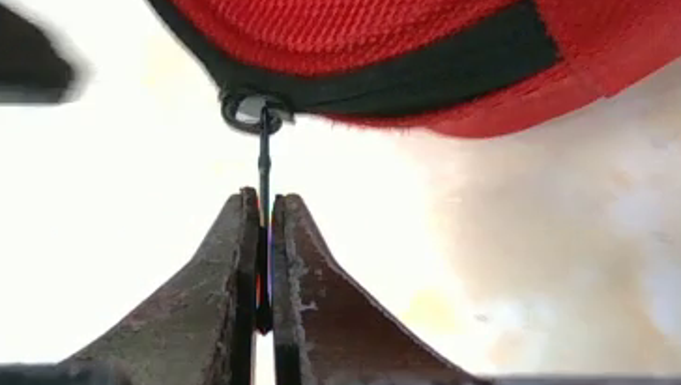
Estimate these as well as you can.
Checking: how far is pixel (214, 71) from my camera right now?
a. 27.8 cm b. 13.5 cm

b

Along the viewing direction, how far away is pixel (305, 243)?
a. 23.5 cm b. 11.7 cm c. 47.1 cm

b

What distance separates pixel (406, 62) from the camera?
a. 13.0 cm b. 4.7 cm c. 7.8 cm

a

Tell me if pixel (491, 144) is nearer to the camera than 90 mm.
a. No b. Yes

a

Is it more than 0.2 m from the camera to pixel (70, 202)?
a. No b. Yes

b

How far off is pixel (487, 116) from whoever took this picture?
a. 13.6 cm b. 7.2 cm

a

